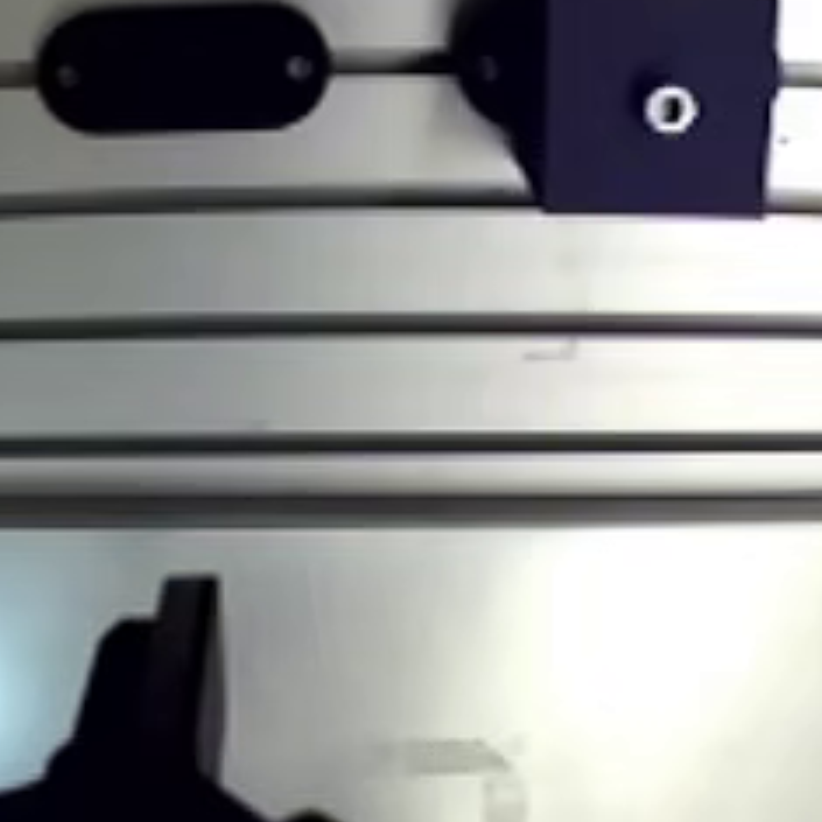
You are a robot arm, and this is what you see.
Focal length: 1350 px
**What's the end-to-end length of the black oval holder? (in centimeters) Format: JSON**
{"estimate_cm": 10.6}

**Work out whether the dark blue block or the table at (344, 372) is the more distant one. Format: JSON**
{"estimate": "table"}

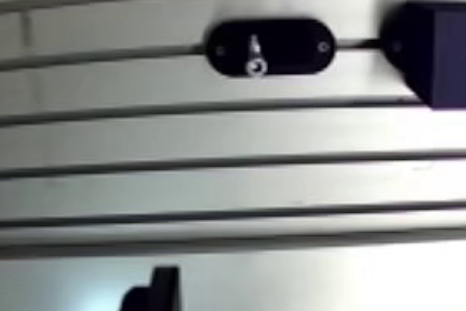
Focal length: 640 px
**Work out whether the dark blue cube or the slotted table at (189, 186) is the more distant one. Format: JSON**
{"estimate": "slotted table"}

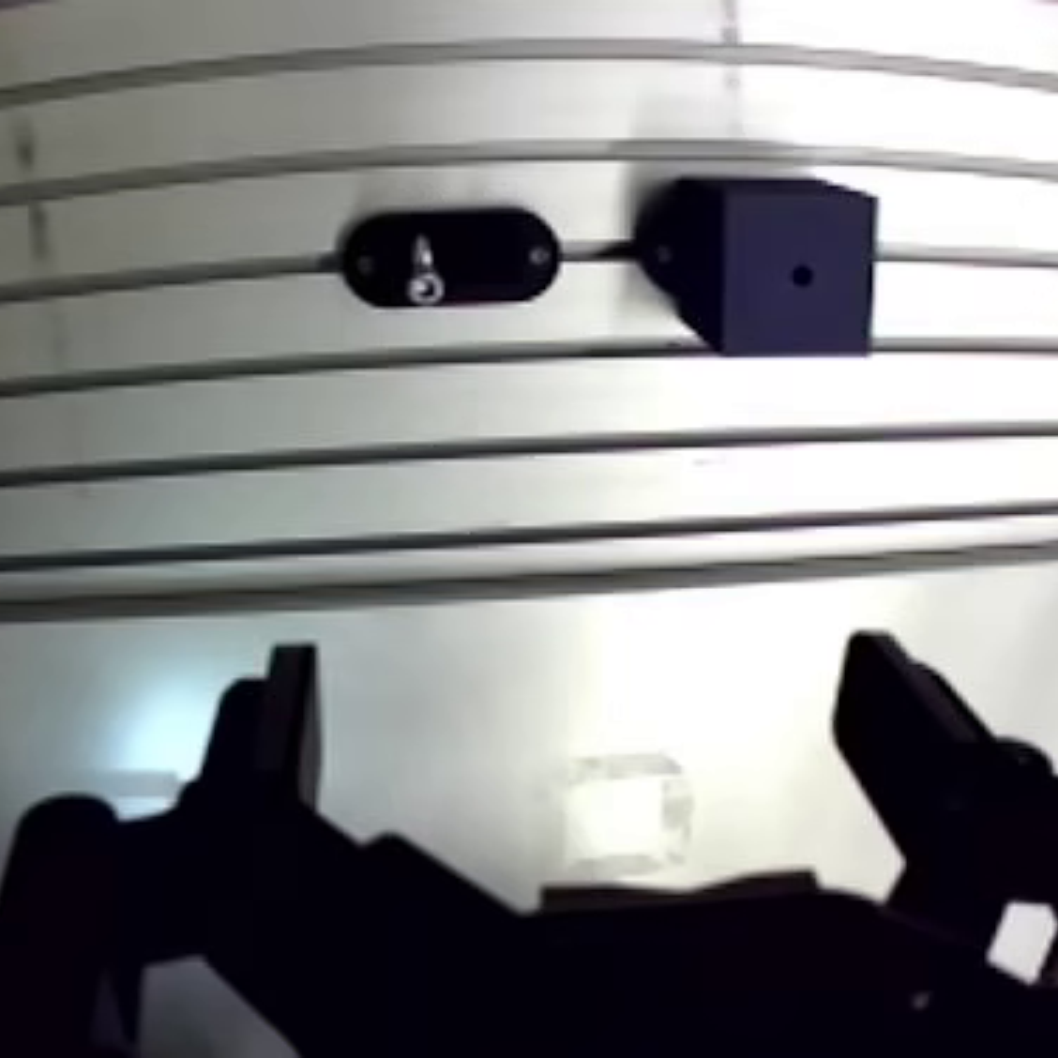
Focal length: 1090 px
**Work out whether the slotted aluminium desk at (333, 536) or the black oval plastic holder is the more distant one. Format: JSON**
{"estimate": "slotted aluminium desk"}

